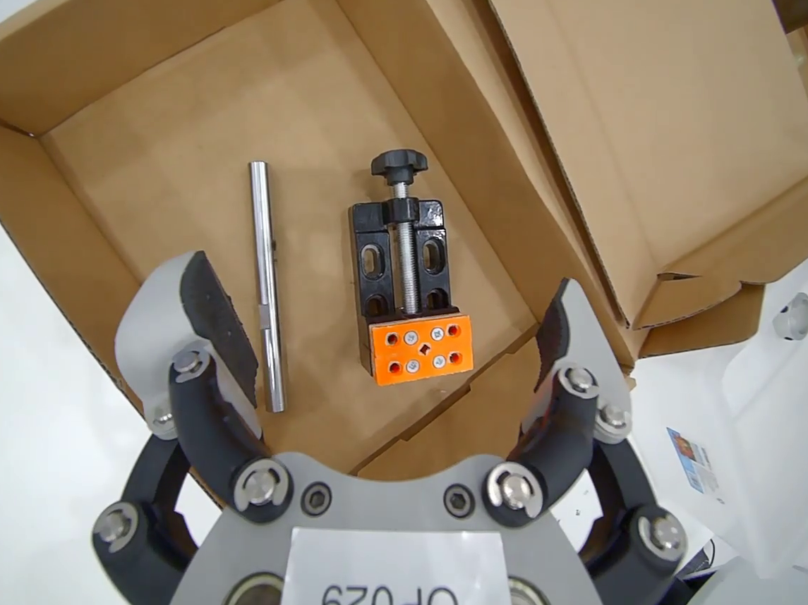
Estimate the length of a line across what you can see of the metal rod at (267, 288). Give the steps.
Real span ≈ 15.7 cm
Endpoints: (258, 160), (277, 412)
Span in the image = √((277 - 258)² + (412 - 160)²) = 253 px
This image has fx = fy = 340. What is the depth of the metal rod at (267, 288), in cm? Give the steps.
Depth = focal length · real span / span in the image = 340 · 15.7 / 253 = 21.1 cm
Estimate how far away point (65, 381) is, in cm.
19.1
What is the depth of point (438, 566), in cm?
5.2
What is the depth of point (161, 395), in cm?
8.5
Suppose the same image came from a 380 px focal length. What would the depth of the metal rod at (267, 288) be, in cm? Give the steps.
Depth = focal length · real span / span in the image = 380 · 15.7 / 253 = 23.6 cm
